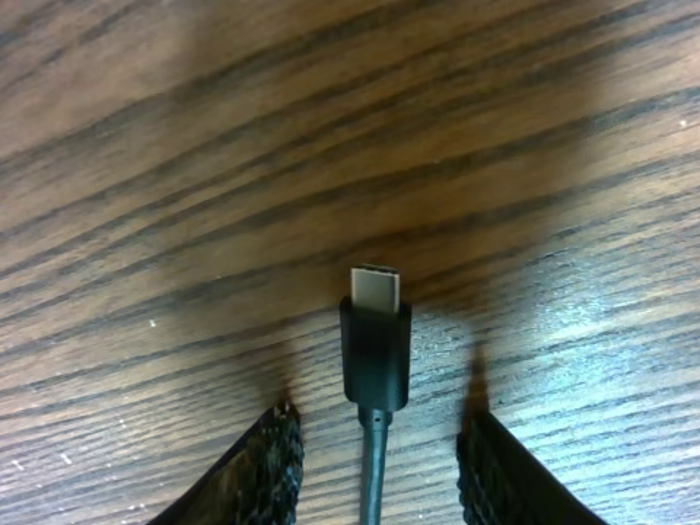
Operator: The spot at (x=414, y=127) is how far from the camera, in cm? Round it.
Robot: 7 centimetres.
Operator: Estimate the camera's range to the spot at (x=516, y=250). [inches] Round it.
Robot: 3 inches.
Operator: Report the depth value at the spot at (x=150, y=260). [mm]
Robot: 85 millimetres.
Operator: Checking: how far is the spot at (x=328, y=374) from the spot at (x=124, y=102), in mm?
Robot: 58 millimetres.
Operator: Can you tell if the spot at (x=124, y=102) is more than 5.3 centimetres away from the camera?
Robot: Yep.
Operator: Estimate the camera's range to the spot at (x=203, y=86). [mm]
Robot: 70 millimetres.
